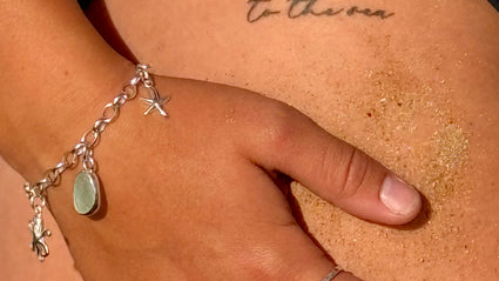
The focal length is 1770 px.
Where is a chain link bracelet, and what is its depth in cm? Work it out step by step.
Pixel: (87, 159)
Endpoints: (31, 248), (150, 74)
Size in the image = √((150 − 31)² + (248 − 74)²) = 211 px
True size ≈ 7.0 cm
Depth = focal length × true size ÷ size in the image = 1770 × 7.0 ÷ 211 = 58.7 cm
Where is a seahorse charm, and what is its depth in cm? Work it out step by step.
Pixel: (39, 236)
Endpoints: (36, 212), (41, 261)
Size in the image = √((41 − 36)² + (261 − 212)²) = 49 px
True size ≈ 1.7 cm
Depth = focal length × true size ÷ size in the image = 1770 × 1.7 ÷ 49 = 61.4 cm
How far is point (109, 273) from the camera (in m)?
0.598
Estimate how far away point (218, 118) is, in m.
0.576
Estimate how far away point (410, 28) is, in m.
0.616
